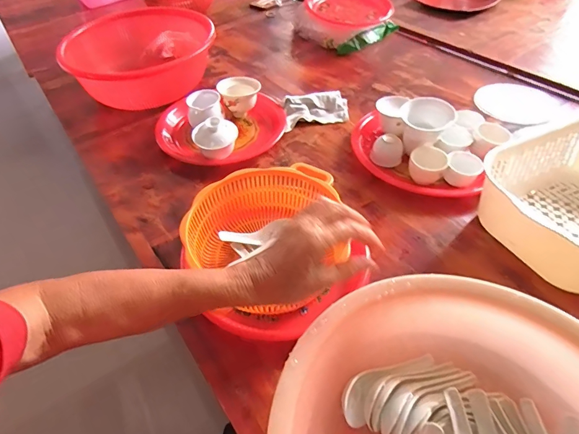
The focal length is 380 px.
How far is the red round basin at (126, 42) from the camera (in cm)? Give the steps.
Edge pixels: (56, 60), (215, 28)
Real size ≈ 39.3 cm
Apparent size = sqrt((215 - 56)^2 + (60 - 28)^2) = 162 px
Distance from the camera = focal length * real size / apparent size = 380 * 39.3 / 162 = 92.2 cm
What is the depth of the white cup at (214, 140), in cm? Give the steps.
Edge pixels: (191, 136), (238, 136)
Real size ≈ 8.6 cm
Apparent size = 238 - 191 = 47 px
Distance from the camera = focal length * real size / apparent size = 380 * 8.6 / 47 = 69.5 cm
